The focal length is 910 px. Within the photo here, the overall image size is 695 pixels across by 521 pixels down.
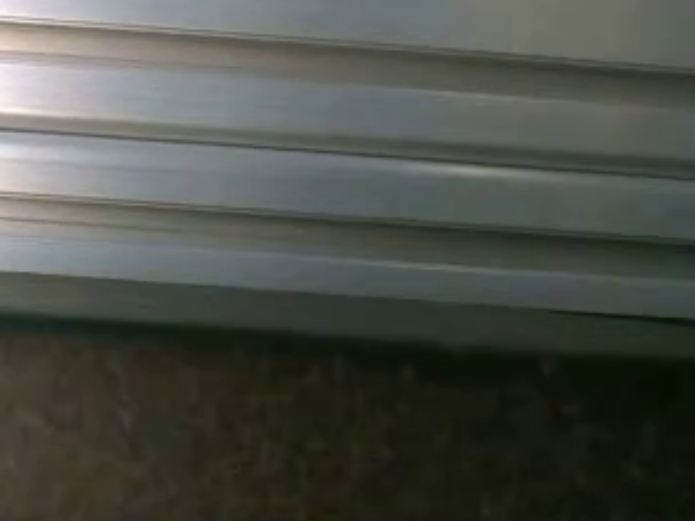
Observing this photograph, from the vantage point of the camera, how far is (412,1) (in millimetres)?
215

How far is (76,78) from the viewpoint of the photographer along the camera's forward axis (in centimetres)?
21.9

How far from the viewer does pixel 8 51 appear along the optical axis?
217 millimetres

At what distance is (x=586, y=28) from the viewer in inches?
8.51

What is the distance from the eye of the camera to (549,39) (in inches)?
8.52

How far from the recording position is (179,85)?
22.1 cm

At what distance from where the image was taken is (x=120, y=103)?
0.733ft
